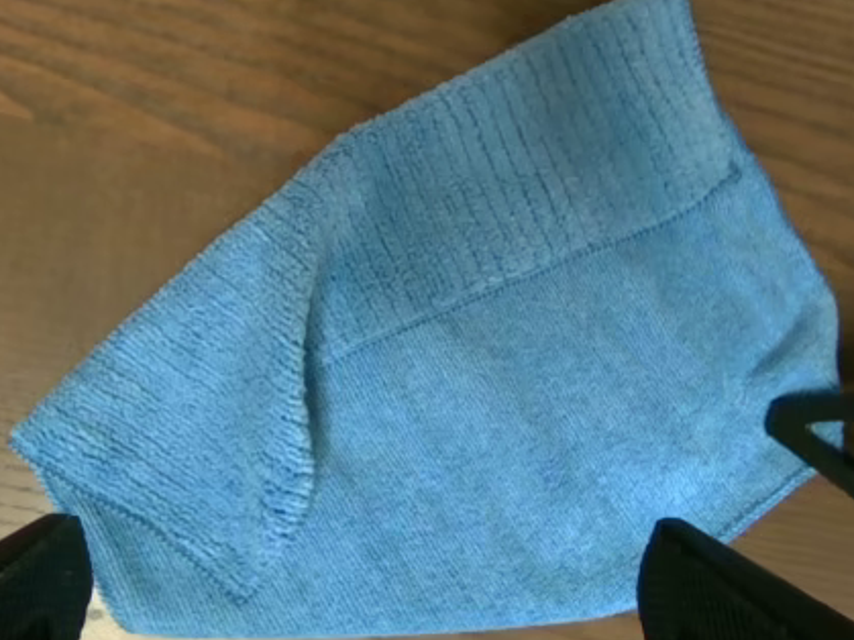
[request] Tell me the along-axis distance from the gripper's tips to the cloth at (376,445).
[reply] 0.140m
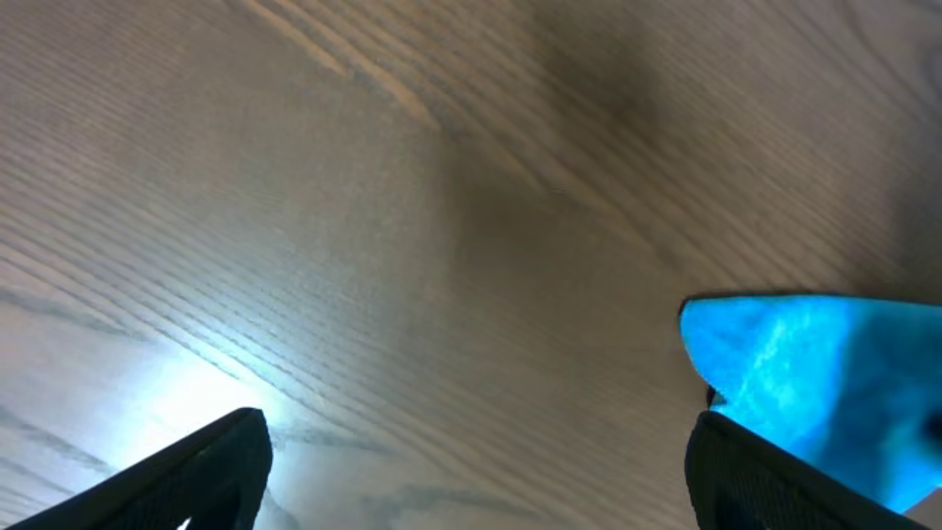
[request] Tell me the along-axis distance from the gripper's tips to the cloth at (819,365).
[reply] 0.203m
